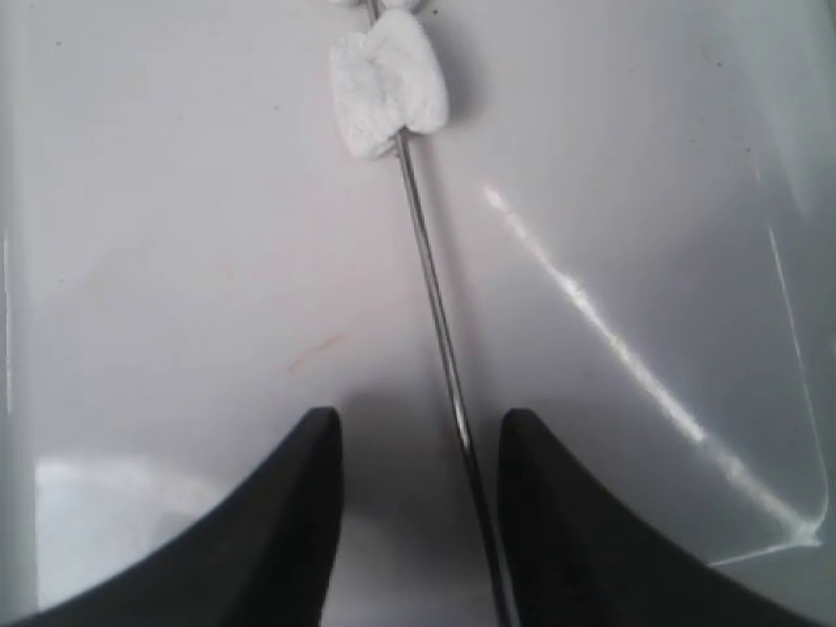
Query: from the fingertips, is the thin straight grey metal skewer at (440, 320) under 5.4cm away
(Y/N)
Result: Y.
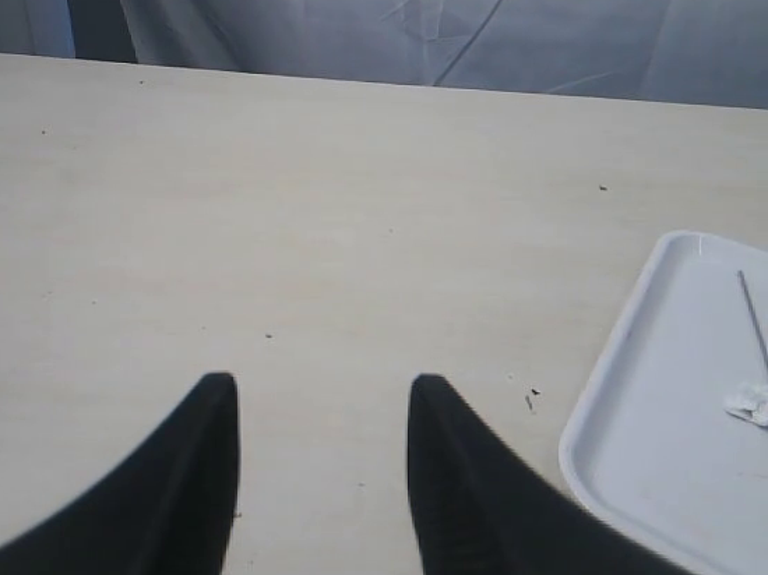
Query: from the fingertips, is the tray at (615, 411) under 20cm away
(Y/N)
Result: N.
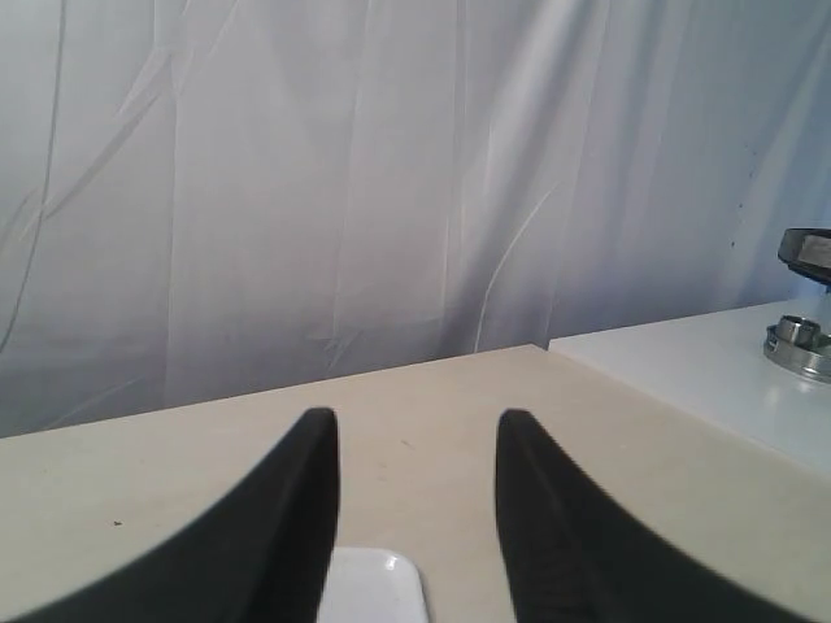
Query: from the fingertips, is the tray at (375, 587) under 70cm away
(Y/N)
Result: Y.
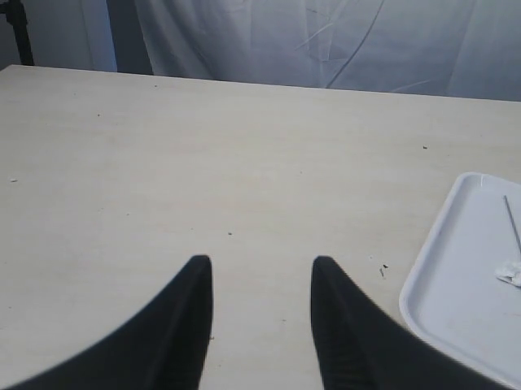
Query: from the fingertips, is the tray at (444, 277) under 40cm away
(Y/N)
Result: Y.
